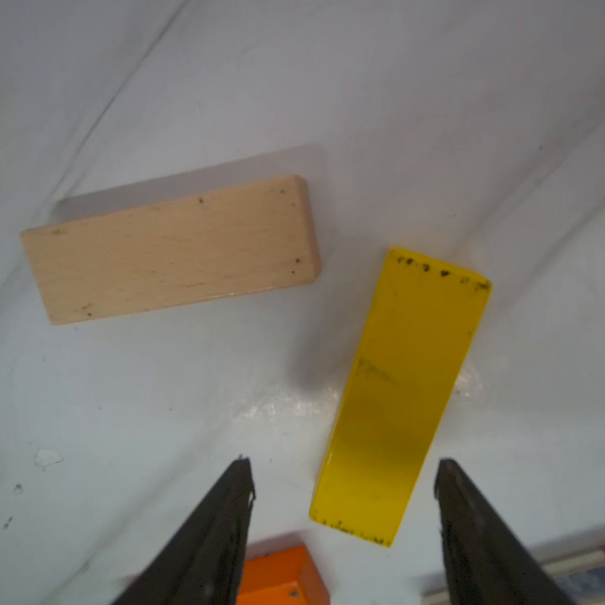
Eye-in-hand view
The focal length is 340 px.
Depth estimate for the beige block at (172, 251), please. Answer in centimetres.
~10.1 cm.
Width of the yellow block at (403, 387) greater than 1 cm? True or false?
True.
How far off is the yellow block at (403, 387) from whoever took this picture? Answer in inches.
~3.9 in.
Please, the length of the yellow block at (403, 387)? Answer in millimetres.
~88 mm.
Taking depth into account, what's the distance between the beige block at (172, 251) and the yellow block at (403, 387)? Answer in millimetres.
~78 mm.
